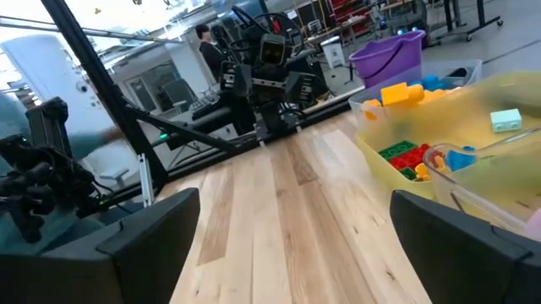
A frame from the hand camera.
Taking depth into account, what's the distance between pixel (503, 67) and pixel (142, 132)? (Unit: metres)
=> Approximately 3.307 m
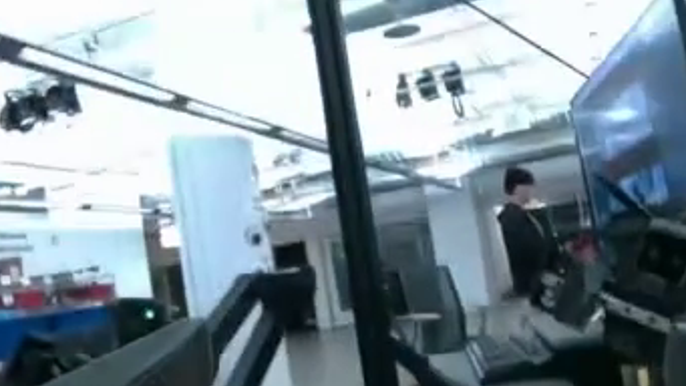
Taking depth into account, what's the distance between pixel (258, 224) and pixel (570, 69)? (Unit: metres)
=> Approximately 2.572 m
